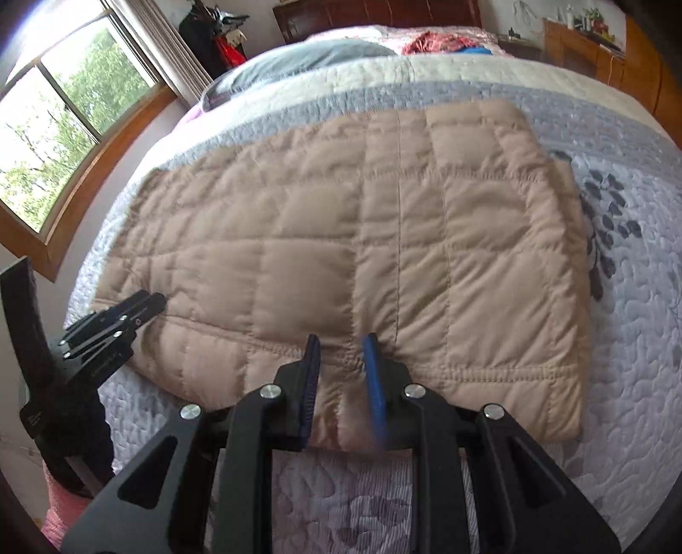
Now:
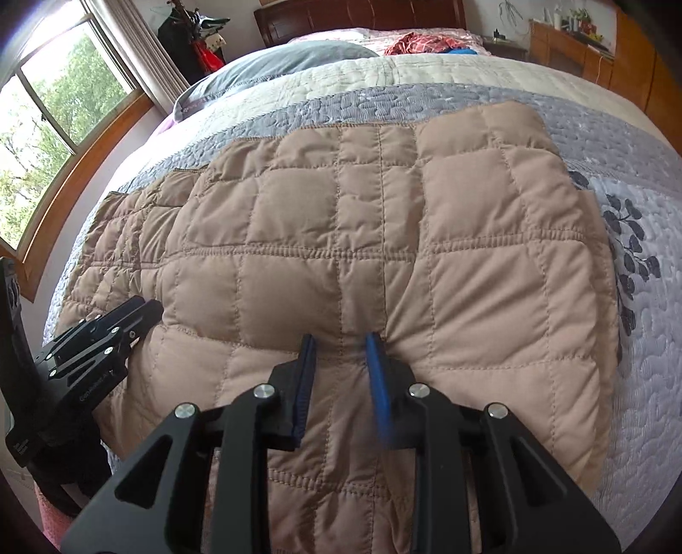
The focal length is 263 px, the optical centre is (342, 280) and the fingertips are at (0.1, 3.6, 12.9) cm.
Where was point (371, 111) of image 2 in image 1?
[390, 104]
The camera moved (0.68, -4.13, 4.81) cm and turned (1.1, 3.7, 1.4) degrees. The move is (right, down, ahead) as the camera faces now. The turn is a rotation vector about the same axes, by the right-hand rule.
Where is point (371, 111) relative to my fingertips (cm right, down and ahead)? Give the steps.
In image 1: (390, 104)
Lens distortion: too large to triangulate
Estimated depth ≈ 24.3 cm
Right of the camera ≈ 3.1 cm
Down from the camera ≈ -18.5 cm
From the fingertips = (right, down, depth) - fingertips = (3.1, -18.5, 24.3) - (0.1, 3.6, 12.9) = (3.0, -22.1, 11.4) cm
Between the fingers? no
